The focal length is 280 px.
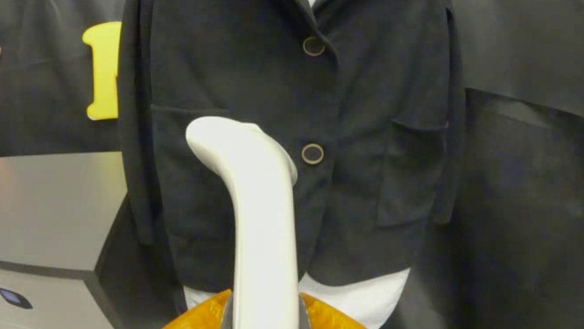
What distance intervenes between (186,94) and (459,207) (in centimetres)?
65.9

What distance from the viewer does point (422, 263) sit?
73.6cm

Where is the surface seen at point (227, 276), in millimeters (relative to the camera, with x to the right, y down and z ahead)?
(-74, 149, 302)

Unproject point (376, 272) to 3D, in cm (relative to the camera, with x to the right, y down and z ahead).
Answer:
(11.7, 16.6, 34.9)

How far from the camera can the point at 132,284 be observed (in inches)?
10.53

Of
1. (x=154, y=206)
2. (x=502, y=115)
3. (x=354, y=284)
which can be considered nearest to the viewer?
(x=154, y=206)

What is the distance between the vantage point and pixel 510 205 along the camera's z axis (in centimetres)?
47.5

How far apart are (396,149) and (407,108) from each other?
2.26 inches

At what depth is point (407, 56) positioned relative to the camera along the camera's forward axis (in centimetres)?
28.9

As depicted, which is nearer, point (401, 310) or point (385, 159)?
point (385, 159)

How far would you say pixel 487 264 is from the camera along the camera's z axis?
0.531 m

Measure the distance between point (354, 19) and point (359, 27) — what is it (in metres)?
0.012

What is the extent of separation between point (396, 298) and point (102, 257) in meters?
0.407

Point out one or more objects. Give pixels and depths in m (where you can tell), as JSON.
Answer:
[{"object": "black jacket", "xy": [264, 88], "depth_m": 0.259}, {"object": "garment steamer", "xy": [259, 249]}, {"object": "grey cabinet", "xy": [8, 230]}, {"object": "shirt hem", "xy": [373, 295], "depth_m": 0.363}]

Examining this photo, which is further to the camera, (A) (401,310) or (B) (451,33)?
(A) (401,310)

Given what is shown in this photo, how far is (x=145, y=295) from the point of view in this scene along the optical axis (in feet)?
0.989

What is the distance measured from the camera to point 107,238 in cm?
22.6

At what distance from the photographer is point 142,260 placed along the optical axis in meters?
0.316
